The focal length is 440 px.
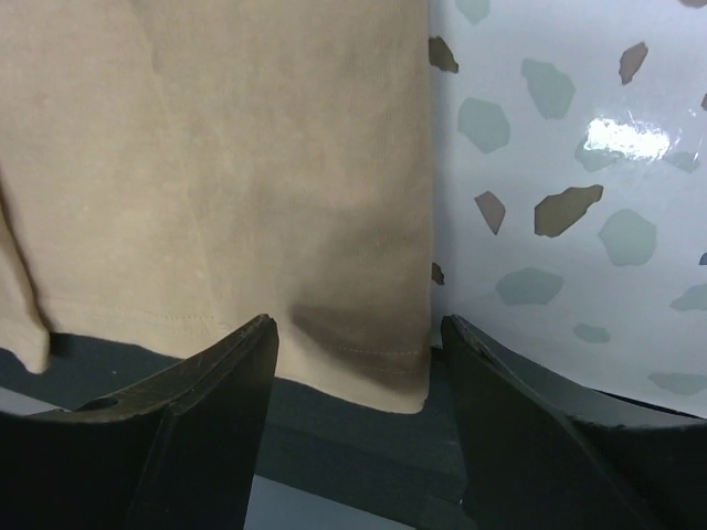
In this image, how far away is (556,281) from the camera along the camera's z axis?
0.134 metres

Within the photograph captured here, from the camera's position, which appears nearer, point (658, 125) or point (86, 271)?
point (658, 125)

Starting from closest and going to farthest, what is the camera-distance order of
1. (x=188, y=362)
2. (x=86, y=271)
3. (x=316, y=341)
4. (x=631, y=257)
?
(x=188, y=362)
(x=631, y=257)
(x=316, y=341)
(x=86, y=271)

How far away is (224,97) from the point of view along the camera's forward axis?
0.130 m

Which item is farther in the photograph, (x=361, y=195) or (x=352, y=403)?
(x=352, y=403)

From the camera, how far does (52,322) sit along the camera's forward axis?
203mm

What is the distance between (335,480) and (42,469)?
18.8 cm

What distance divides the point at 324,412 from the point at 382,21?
0.150 meters

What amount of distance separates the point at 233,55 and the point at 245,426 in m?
0.101

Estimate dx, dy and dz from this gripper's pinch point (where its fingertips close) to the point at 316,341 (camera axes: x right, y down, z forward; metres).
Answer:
(-0.016, 0.008, 0.013)

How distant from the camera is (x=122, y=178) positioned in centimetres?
15.6

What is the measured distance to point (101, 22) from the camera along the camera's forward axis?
5.00 inches

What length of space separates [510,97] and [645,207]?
0.047 meters

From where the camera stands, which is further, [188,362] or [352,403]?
[352,403]

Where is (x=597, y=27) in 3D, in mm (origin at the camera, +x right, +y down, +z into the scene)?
(53, -56, 98)

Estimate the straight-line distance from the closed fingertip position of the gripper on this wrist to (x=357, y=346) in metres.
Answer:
0.013

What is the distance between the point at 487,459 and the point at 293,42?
0.379ft

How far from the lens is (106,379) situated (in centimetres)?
21.9

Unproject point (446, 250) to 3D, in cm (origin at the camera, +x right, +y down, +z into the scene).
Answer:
(2.7, -0.7, 13.8)

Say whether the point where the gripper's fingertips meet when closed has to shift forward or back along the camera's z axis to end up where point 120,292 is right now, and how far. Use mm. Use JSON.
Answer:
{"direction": "forward", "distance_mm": 34}

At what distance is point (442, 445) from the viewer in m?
0.180

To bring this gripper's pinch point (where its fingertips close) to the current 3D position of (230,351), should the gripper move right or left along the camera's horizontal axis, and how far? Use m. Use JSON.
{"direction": "left", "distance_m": 0.031}

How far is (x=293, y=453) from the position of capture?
0.690ft

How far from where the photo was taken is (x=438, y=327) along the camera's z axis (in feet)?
0.510

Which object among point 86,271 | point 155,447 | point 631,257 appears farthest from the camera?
point 86,271

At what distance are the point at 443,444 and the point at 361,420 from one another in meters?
0.035

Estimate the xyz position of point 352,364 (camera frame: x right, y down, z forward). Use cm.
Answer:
(-0.3, 3.3, 15.7)
